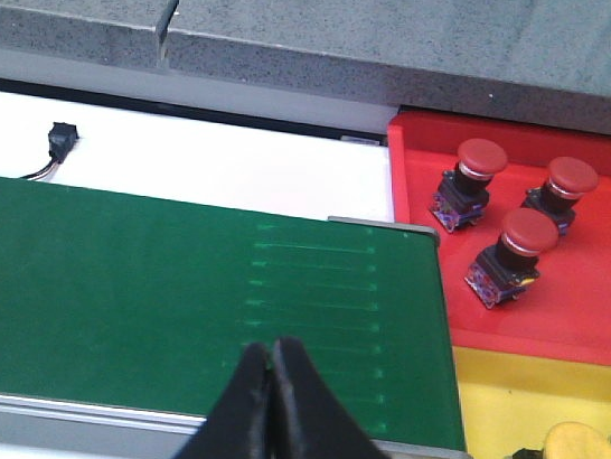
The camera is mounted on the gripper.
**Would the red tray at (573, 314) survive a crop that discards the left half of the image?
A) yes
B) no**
A) yes

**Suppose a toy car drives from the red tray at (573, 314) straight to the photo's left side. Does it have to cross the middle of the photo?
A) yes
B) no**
A) yes

